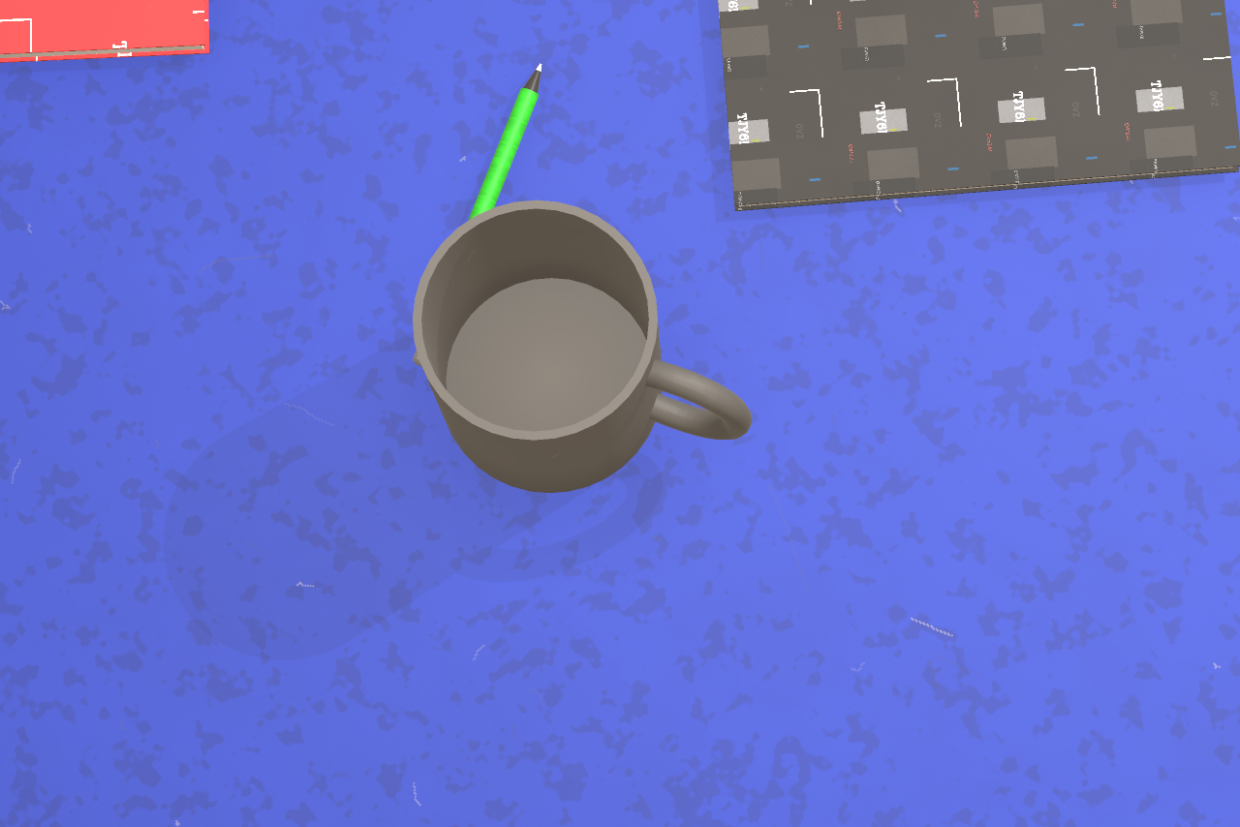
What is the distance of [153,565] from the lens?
1.292 metres

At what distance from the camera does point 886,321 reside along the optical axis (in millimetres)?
1301

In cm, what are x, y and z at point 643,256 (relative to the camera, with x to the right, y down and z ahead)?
(0.9, -5.9, 130.8)

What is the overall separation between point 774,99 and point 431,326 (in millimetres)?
170

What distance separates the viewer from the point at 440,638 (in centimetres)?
128.4

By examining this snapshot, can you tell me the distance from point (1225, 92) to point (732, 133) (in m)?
0.183

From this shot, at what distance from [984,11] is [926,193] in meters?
0.072

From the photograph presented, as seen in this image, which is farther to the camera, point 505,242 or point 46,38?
point 46,38

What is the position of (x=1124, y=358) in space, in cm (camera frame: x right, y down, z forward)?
(18.6, -2.0, 129.6)

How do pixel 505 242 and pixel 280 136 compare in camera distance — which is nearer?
pixel 505 242

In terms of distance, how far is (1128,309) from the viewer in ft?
4.262

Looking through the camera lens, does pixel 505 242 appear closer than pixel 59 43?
Yes

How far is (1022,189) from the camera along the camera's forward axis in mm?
1309

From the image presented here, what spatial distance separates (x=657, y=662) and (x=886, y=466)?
0.364ft

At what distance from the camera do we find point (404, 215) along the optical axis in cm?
131.4

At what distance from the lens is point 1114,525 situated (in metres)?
1.285

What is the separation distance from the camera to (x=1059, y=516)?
1.286 m
